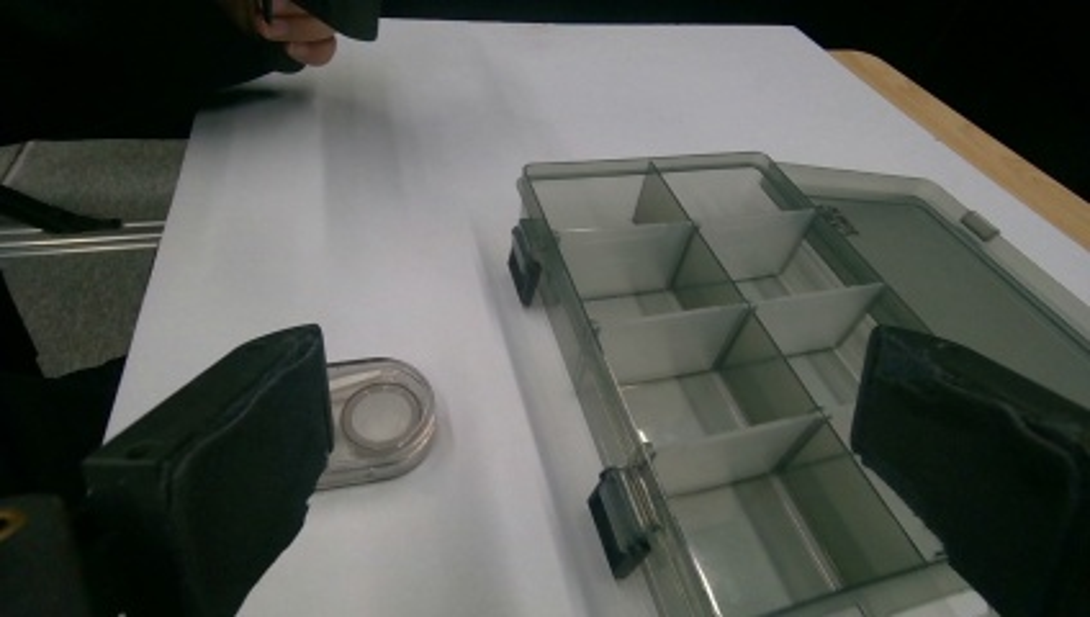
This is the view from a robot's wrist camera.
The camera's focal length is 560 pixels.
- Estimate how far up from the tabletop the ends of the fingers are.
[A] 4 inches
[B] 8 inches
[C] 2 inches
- A
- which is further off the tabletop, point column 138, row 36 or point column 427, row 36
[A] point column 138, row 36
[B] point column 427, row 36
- A
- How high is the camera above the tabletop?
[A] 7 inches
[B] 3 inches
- A
